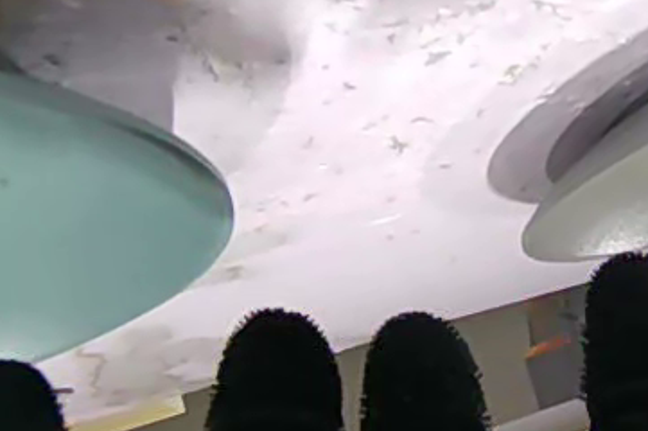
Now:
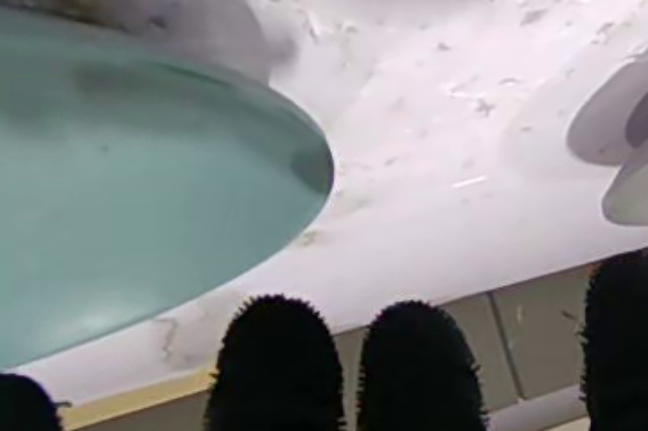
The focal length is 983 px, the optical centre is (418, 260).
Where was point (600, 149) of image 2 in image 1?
[521, 187]
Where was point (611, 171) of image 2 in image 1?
[531, 208]
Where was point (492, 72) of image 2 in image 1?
[401, 112]
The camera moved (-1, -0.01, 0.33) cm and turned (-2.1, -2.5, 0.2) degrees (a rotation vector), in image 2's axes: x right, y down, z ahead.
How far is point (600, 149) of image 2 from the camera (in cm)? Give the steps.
In image 1: (521, 187)
Lens distortion: small
With the camera's turn undone = (521, 187) rotated by (2.1, 2.5, -0.2) degrees = (565, 150)
Parallax in x = 565 - 600 = -35 px
Pixels from centre = 565 - 418 = 147 px
Depth = (focal length × move right - pixels from centre × move ahead) / parallax = (983 × (-1) - 147 × 0.33) / (-35) = (-983 - 48.51) / (-35) = -1031.51 / (-35) = 29.5 cm
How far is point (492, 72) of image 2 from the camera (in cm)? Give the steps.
In image 1: (401, 112)
Lens distortion: small
With the camera's turn undone = (401, 112) rotated by (2.1, 2.5, -0.2) degrees = (443, 75)
Parallax in x = 443 - 492 = -49 px
Pixels from centre = 443 - 418 = 25 px
Depth = (focal length × move right - pixels from centre × move ahead) / parallax = (983 × (-1) - 25 × 0.33) / (-49) = (-983 - 8.25) / (-49) = -991.25 / (-49) = 20.2 cm
